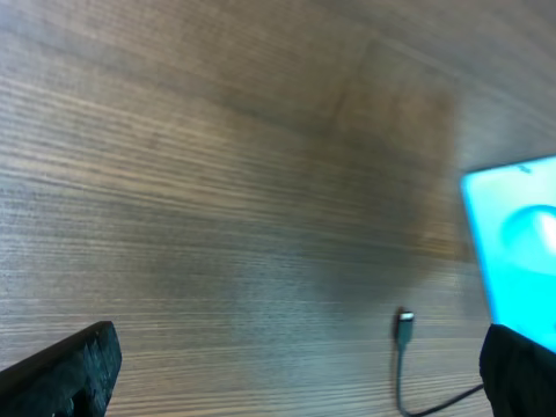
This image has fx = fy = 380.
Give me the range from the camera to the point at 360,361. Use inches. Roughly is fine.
11
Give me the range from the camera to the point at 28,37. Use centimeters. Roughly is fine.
13
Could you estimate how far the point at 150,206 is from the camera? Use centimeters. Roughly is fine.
17
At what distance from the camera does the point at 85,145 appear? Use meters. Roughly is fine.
0.15
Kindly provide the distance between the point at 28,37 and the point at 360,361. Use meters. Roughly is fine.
0.27
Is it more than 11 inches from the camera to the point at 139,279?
No.
